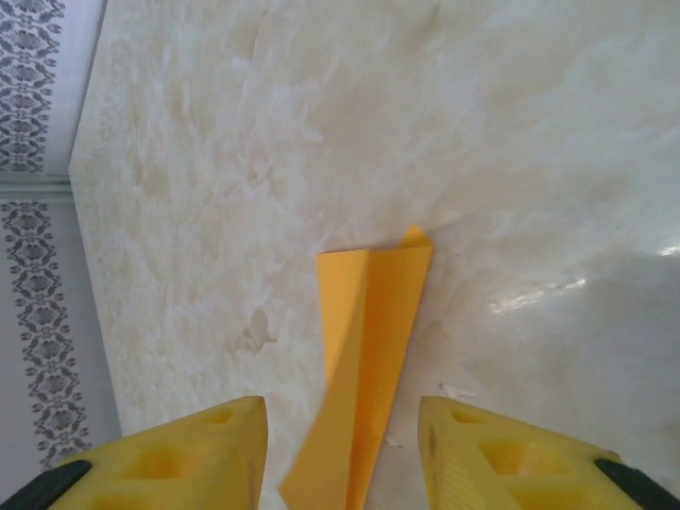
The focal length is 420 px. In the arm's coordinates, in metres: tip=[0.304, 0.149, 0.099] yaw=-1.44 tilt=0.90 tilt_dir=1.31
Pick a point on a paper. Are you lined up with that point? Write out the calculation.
Paper: at (369, 287)
Where the gripper would land if it went straight down: (529, 332)
Gap right in the image ≈ -0.069 m
Gap up in the image ≈ 0.008 m
Image right, in the arm's axes = (cos(yaw), sin(yaw)) = (cos(-1.44), sin(-1.44)) = (0.130, -0.991)
Image up, in the arm's axes = (-sin(yaw), cos(yaw)) = (0.991, 0.130)
Move = gap right · image right + gap up · image up = -0.069 · (0.130, -0.991) + 0.008 · (0.991, 0.130) = (-0.001, 0.069) m
Target = tip + move = (0.304, 0.149) + (-0.001, 0.069) = (0.303, 0.218) m
Length of the move = √((-0.001)² + 0.069²) = 0.069 m
Lined up (within 0.02 m)? 0.069 ≥ 0.02, so no
